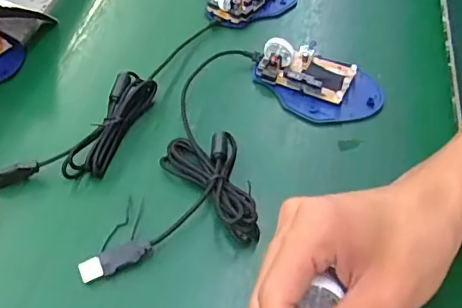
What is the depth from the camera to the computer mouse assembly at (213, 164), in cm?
39.7
